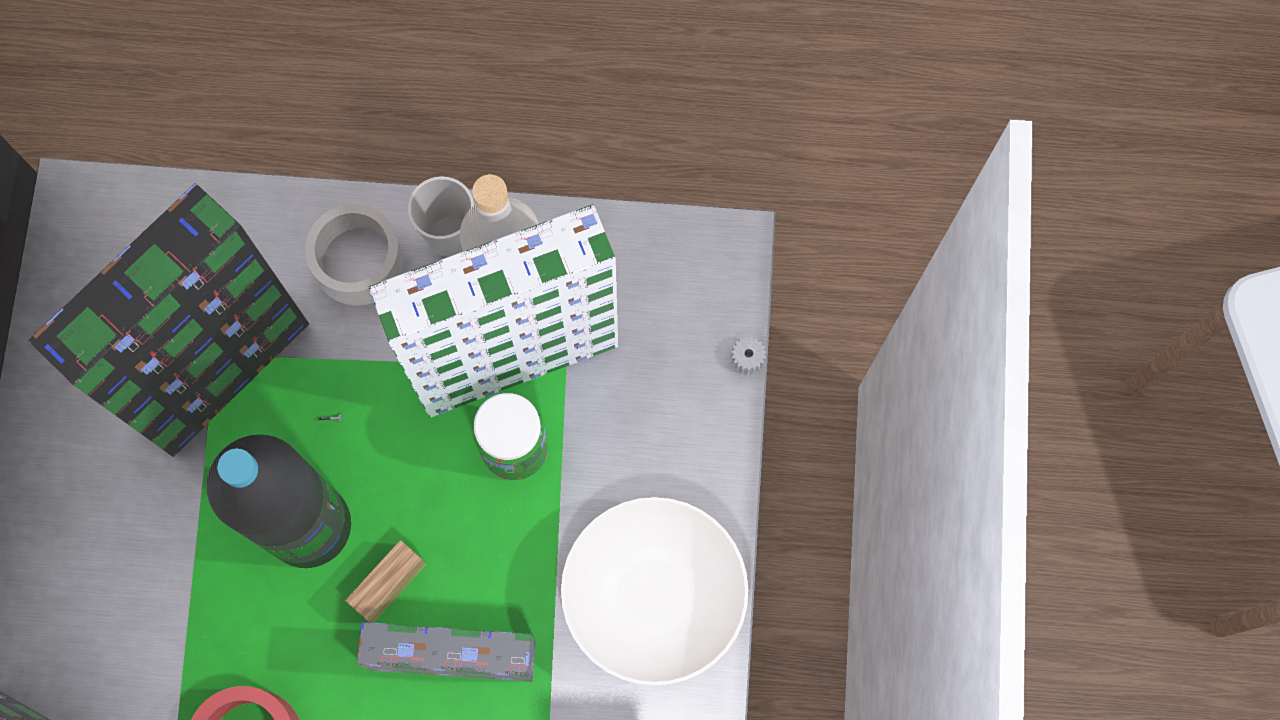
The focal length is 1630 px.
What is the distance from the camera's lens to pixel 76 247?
1.725 m

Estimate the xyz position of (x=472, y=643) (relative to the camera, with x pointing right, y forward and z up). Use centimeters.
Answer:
(-15.8, 153.2, -26.7)

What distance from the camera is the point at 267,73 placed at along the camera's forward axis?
262.1 centimetres

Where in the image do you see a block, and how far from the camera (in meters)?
(385, 582), 1.595 meters

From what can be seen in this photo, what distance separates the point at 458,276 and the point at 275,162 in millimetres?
1271

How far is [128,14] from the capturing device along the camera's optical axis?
2646 mm

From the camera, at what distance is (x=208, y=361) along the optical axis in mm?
1562

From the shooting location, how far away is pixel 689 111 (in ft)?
8.555

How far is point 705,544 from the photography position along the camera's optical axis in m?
1.621

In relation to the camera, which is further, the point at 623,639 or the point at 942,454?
the point at 942,454

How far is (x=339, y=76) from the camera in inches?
103.15

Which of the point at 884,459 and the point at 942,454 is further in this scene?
the point at 884,459

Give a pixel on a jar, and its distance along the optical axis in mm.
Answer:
(510, 436), 1560 mm

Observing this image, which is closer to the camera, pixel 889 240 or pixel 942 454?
pixel 942 454

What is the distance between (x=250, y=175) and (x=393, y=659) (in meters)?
0.559

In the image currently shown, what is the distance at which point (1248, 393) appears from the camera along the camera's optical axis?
249.4 centimetres

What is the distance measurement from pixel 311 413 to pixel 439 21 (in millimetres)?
1140

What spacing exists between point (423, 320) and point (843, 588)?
1189 millimetres

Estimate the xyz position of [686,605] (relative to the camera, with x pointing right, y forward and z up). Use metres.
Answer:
(0.047, 1.629, -0.246)
